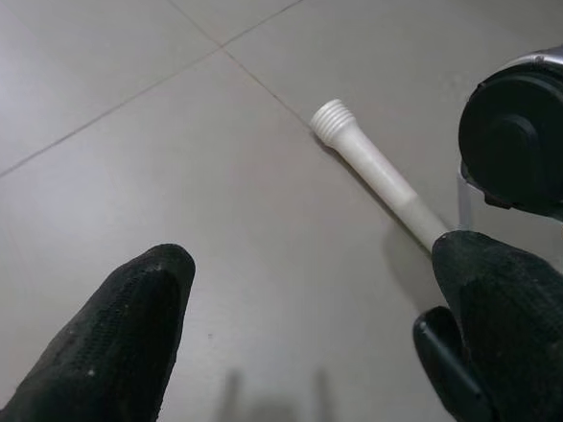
(1) Please determine how far apart the spot at column 304, row 416 and the spot at column 239, row 216 are.
Options: 198.2 centimeters | 25.5 centimeters | 100.0 centimeters | 50.5 centimeters
Solution: 25.5 centimeters
(2) Please determine how far apart the spot at column 82, row 186 and the spot at column 539, row 391 are.
Options: 54.8 centimeters | 35.8 centimeters | 23.4 centimeters | 83.9 centimeters
Solution: 54.8 centimeters
(3) Please determine how far apart the spot at column 91, row 179 and the spot at column 245, row 61 are.
Options: 28.9 centimeters | 44.3 centimeters | 67.8 centimeters | 18.9 centimeters
Solution: 28.9 centimeters
(4) Work out how far the spot at column 82, row 186 is from the camera's viewpoint.
Options: 51.6 centimeters | 23.7 centimeters
Solution: 51.6 centimeters
(5) Is it more than 100 centimeters from the camera to the spot at column 77, row 189?
Options: No | Yes
Solution: No
(6) What's nearer the camera in this picture, the spot at column 539, row 391 or the spot at column 91, row 179?
Options: the spot at column 91, row 179 | the spot at column 539, row 391
Solution: the spot at column 539, row 391
